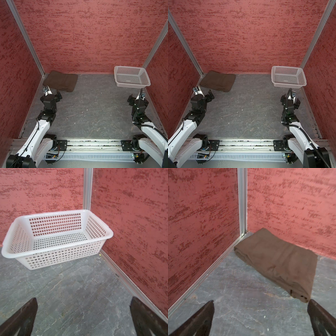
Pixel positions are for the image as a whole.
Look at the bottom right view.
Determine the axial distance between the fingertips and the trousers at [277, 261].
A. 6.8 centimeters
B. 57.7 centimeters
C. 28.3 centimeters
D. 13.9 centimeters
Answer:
C. 28.3 centimeters
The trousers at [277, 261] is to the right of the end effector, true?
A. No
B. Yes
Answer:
B. Yes
